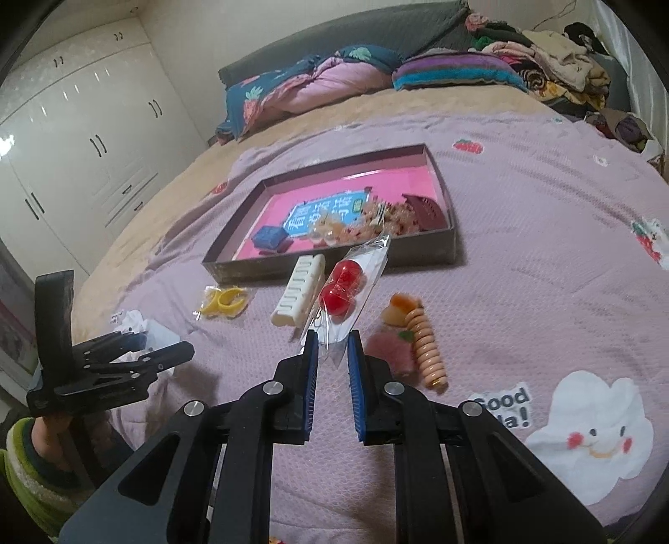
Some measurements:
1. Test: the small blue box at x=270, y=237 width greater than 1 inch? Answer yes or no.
Yes.
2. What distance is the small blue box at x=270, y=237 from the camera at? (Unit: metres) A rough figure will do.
Roughly 0.32 metres.
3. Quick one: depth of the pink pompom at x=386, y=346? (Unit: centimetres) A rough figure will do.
Roughly 18 centimetres.
